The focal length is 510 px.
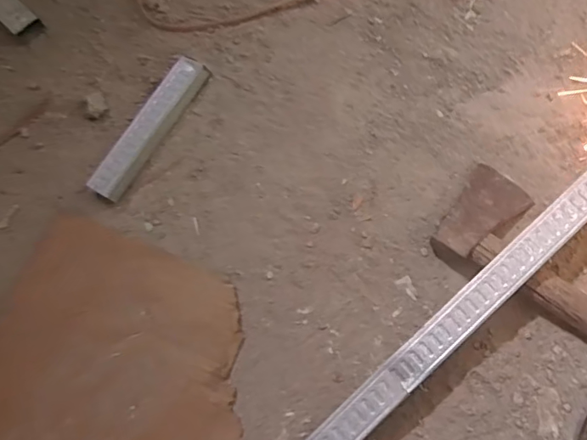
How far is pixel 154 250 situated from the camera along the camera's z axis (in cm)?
57.6

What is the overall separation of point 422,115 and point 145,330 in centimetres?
38.1

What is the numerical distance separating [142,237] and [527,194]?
423mm

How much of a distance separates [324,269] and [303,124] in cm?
17.0

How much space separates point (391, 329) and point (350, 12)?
0.38 meters

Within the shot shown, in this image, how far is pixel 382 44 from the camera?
0.60m

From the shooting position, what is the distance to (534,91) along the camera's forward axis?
0.56 m

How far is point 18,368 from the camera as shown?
1.851 feet

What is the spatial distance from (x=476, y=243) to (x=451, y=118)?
0.16m

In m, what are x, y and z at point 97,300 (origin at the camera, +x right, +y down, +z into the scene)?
(-0.202, 0.083, 0.564)

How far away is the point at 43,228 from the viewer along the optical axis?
0.59m

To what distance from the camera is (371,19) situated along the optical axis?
1.998 ft

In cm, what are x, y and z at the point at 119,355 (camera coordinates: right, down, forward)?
(-17.4, 13.7, 54.7)

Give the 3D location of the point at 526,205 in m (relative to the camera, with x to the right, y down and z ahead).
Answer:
(0.248, -0.016, 0.517)

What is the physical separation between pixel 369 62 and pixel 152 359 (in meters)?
0.41

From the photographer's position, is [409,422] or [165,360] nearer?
[409,422]

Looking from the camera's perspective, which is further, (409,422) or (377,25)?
(377,25)

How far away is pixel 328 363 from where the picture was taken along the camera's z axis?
0.52 m

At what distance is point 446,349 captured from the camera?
46.1 centimetres

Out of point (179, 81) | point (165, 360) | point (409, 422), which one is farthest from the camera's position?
point (179, 81)

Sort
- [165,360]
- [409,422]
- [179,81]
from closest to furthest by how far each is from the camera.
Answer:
[409,422], [165,360], [179,81]

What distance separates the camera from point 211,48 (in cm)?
62.9

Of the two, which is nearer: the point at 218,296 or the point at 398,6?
the point at 218,296
